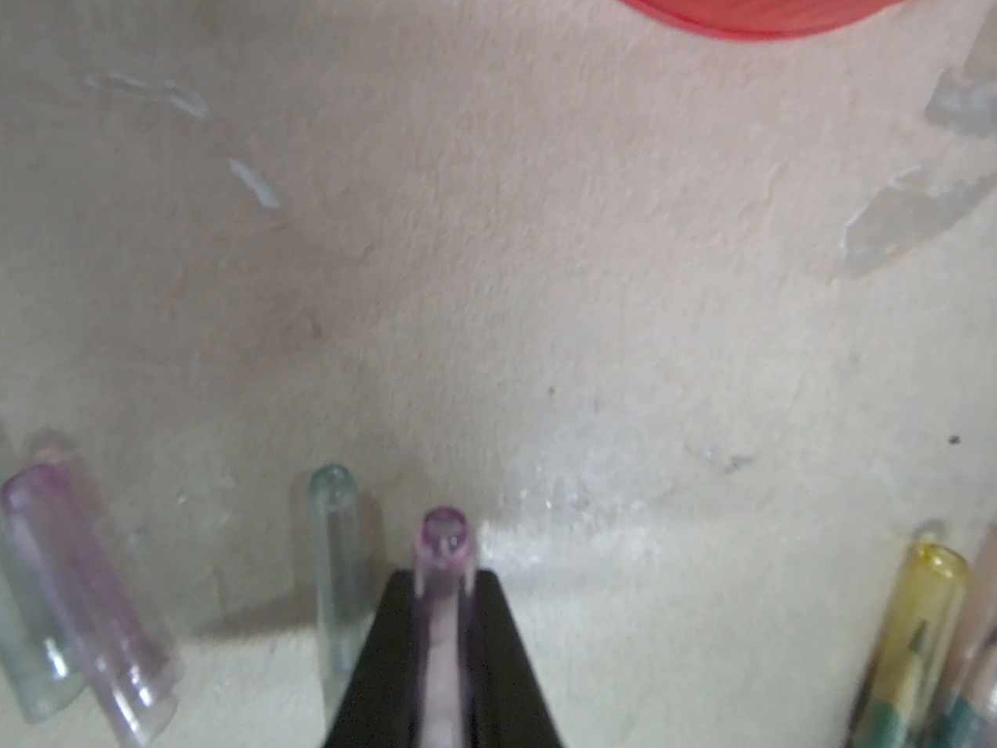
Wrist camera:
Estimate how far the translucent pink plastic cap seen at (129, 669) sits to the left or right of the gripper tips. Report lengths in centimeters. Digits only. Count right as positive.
-5.7

